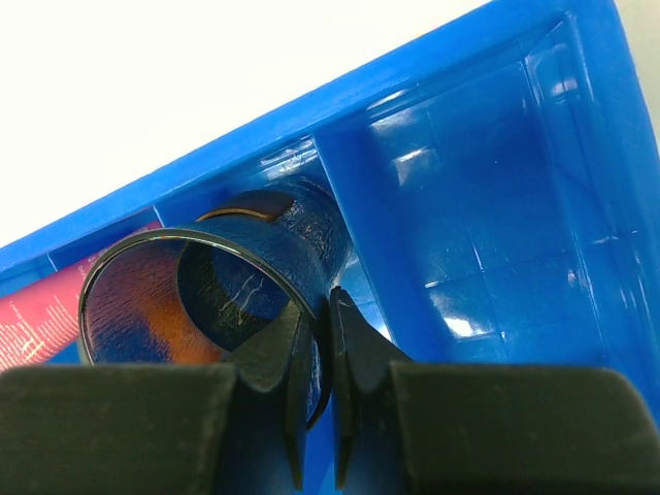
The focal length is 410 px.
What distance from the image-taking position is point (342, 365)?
0.260 ft

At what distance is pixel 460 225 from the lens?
7.74 inches

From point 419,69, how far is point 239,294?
0.377 feet

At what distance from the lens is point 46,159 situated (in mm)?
271

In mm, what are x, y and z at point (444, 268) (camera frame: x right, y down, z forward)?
(59, 11, 205)

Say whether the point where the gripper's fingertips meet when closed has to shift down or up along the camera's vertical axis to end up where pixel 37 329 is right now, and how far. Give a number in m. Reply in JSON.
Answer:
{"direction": "down", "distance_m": 0.022}

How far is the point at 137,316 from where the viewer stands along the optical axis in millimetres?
147

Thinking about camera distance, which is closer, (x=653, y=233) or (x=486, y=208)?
(x=653, y=233)

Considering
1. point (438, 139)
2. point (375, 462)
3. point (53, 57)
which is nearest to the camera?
point (375, 462)

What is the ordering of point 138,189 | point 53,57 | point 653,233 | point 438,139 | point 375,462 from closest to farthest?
point 375,462
point 653,233
point 138,189
point 438,139
point 53,57

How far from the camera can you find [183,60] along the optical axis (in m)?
0.219

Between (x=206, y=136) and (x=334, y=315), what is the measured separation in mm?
158

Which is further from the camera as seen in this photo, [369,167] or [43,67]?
[43,67]

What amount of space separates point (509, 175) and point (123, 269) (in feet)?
0.535

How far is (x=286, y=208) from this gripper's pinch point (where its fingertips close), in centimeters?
3.8

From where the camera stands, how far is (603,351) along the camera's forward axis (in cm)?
19.3

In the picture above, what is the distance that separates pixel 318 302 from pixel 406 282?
0.093 meters

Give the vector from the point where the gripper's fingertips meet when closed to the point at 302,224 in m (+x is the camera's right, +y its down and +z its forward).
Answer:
(-0.007, -0.027, 0.012)

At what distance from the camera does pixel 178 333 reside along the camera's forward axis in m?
0.162

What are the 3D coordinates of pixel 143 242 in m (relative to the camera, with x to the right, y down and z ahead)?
(-0.057, -0.001, 0.126)

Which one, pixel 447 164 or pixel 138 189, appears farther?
pixel 447 164

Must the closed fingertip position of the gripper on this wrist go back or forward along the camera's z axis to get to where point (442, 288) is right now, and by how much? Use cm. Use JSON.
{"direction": "forward", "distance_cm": 5.9}

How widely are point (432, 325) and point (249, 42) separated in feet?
0.574

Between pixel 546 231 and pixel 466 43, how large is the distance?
0.113m

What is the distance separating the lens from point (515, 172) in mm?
182

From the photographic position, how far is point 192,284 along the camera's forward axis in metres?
0.167

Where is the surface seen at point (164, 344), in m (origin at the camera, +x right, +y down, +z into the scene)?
(-0.063, 0.038, 0.156)
